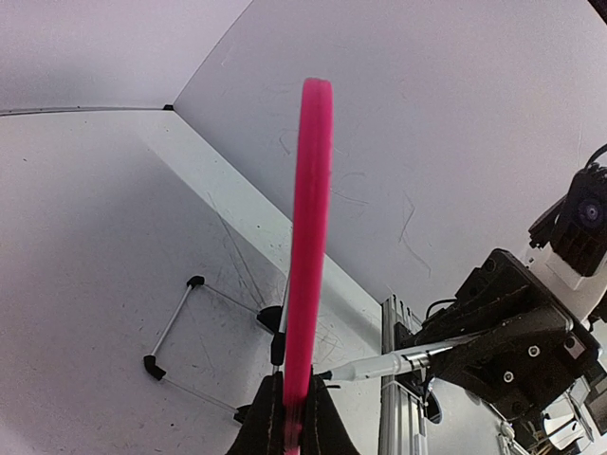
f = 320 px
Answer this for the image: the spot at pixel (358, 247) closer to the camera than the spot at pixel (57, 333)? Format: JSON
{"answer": false}
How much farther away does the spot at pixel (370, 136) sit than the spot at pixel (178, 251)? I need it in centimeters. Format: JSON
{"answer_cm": 27.5}
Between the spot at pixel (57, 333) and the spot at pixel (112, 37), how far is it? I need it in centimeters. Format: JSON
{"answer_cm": 47.1}
